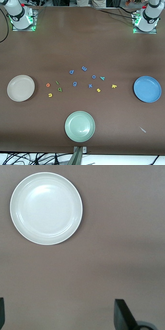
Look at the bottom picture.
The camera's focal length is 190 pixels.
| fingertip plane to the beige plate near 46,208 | 38.1 centimeters |
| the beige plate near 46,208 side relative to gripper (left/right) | left |
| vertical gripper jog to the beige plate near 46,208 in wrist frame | 9.2 centimeters up |
